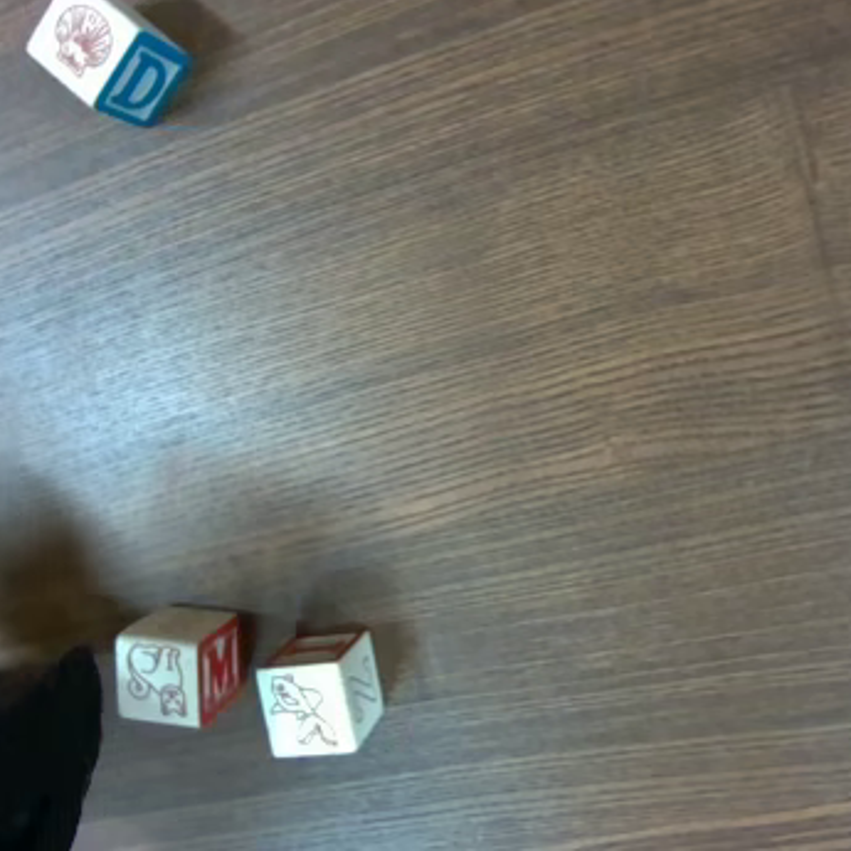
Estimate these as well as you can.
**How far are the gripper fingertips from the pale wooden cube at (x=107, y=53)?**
24.2cm.

